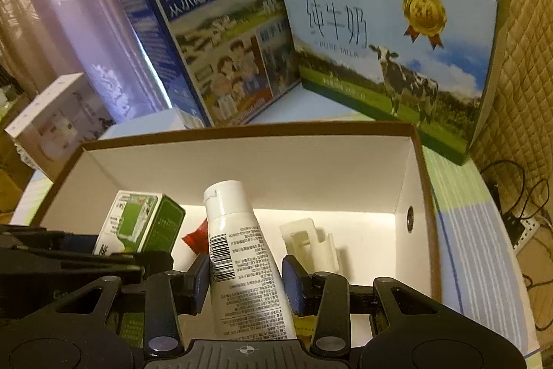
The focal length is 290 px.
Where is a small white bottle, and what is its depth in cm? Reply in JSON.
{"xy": [250, 305], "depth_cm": 12.1}
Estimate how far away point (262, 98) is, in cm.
40.9
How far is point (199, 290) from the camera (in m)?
0.107
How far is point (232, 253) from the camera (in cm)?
13.4
